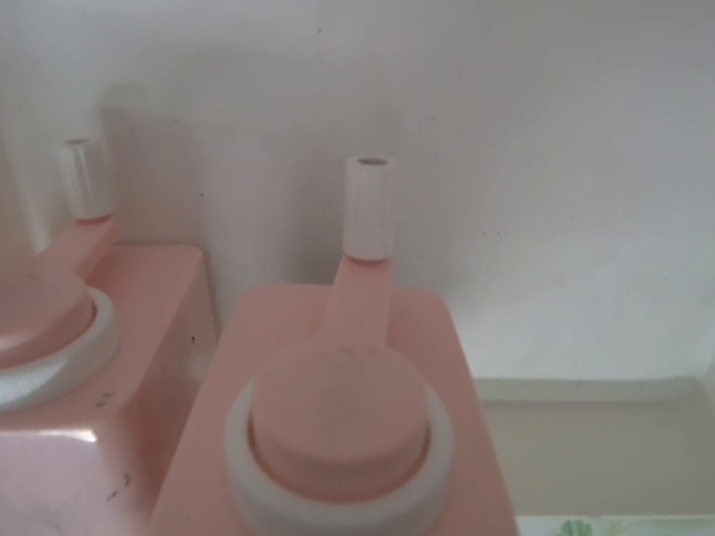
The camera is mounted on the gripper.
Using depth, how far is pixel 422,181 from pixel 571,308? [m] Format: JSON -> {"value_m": 0.077}
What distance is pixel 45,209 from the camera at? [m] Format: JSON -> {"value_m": 0.151}
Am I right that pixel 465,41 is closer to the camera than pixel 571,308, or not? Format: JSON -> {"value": true}
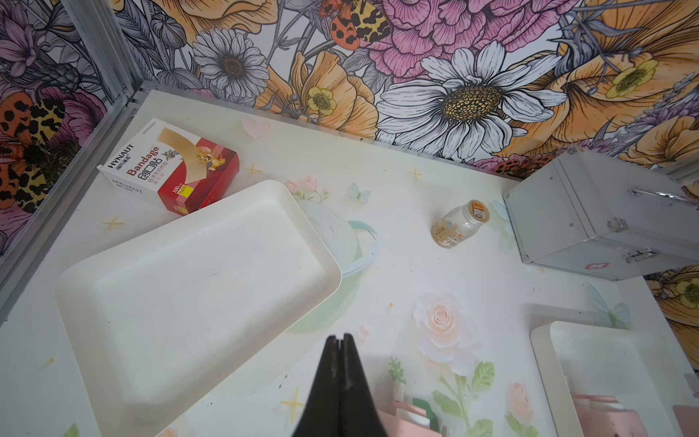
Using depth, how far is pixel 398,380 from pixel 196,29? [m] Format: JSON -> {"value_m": 0.594}
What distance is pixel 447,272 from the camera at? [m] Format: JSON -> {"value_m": 0.438}
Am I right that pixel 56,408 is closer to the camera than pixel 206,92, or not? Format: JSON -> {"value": true}
